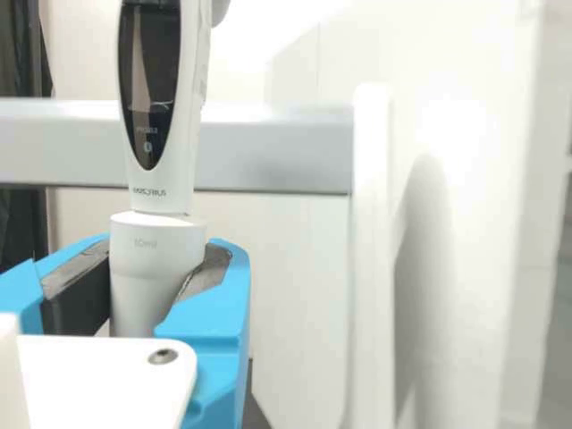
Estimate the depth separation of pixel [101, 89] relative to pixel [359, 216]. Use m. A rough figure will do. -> 0.82 m
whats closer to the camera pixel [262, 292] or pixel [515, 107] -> Pixel [515, 107]
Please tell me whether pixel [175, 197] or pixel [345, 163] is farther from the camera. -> Pixel [345, 163]
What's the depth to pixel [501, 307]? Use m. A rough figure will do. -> 0.20 m
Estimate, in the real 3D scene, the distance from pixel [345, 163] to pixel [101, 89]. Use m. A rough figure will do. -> 1.01 m
